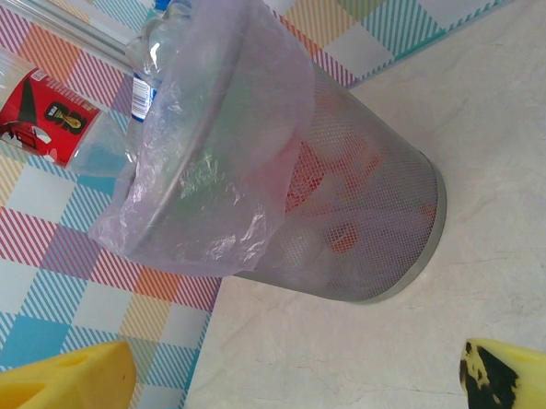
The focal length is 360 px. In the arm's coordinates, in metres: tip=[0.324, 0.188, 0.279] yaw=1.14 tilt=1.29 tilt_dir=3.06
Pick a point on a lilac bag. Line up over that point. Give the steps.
Lilac bag: at (212, 184)
Where the gripper would land: right of the image
Offset right in the image ≈ -0.095 m
Offset up in the image ≈ 0.139 m
Image right, in the arm's axes = (cos(yaw), sin(yaw)) = (cos(1.14), sin(1.14)) = (0.418, 0.909)
Image up, in the arm's axes = (-sin(yaw), cos(yaw)) = (-0.909, 0.418)
Move = offset right * image right + offset up * image up = -0.095 * (0.418, 0.909) + 0.139 * (-0.909, 0.418) = (-0.166, -0.028) m
Goal = tip + move = (0.324, 0.188) + (-0.166, -0.028) = (0.158, 0.160) m
Distance to move = sqrt((-0.166)^2 + (-0.028)^2) = 0.168 m
Lined up before moving (within 0.02 m)? 0.168 >= 0.02, so no
